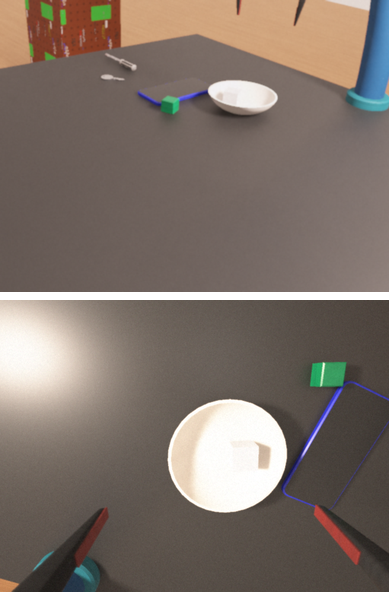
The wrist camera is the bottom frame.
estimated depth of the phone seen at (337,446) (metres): 0.290
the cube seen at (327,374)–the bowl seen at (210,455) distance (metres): 0.158
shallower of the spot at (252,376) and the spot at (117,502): spot at (252,376)
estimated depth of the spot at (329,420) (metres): 0.281
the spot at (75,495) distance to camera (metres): 0.312
